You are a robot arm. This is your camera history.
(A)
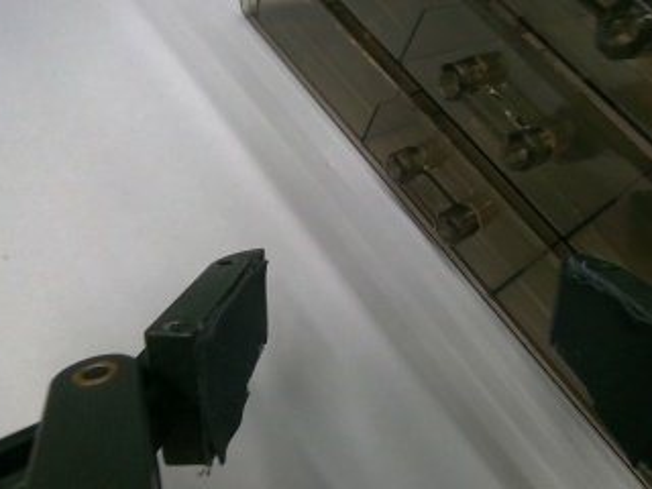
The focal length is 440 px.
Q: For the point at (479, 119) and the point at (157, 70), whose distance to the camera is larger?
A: The point at (157, 70)
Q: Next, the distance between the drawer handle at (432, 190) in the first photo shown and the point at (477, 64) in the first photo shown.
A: 4.0 cm
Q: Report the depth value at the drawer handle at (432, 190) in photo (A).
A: 13.8 cm
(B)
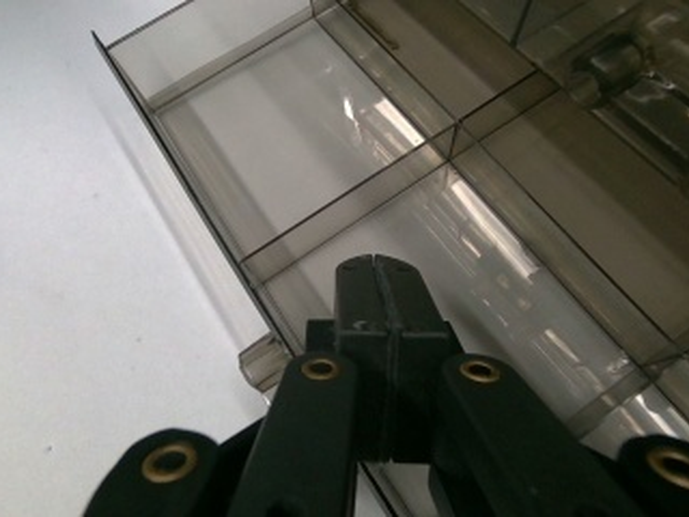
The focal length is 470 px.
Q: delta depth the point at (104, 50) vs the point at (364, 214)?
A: 2.9 cm
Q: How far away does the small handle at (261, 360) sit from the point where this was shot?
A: 12.1 cm
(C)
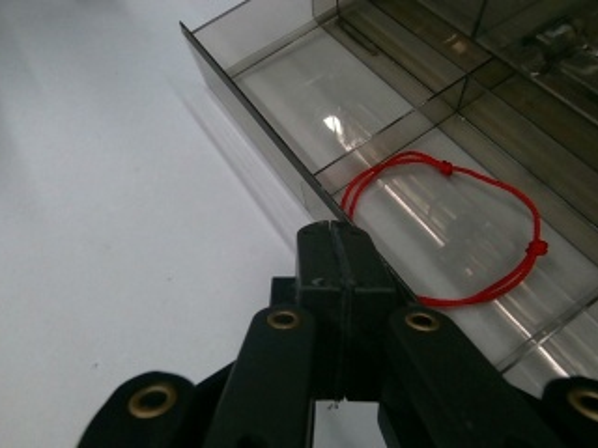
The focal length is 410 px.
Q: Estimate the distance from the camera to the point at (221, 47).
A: 18.5 cm
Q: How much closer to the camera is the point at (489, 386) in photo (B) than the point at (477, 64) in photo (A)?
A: 4.8 cm
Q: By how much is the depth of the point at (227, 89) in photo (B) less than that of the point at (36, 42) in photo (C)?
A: 4.9 cm
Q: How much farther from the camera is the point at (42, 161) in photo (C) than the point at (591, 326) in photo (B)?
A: 4.7 cm
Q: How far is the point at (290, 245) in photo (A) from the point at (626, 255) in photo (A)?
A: 9.1 cm
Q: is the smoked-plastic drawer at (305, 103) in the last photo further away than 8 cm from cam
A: Yes
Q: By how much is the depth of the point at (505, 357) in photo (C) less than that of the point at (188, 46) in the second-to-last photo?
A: 5.2 cm
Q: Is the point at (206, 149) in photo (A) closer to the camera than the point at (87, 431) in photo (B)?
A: No
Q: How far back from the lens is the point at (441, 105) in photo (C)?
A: 14.5 cm
